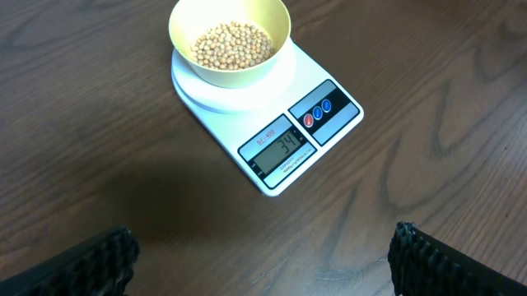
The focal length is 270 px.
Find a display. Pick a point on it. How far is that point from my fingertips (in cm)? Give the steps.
Where the fingertips would meet: at (263, 243), depth ≈ 9.5 cm
Display: at (281, 149), depth ≈ 28.0 cm
Forward = object depth - fingertip depth = 28.0 - 9.5 = 18.5 cm
Right of the fingertips ≈ 1.7 cm
Down from the fingertips ≈ -3.3 cm
Distance = √(forward² + right² + down²) = √(18.5² + 1.7² + (-3.3)²) = 18.9 cm
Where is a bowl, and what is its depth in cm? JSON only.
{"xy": [198, 15], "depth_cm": 28.5}
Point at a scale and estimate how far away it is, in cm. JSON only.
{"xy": [277, 122], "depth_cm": 28.8}
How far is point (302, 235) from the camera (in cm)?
26.4
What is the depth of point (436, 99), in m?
0.334
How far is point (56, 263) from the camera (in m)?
0.064
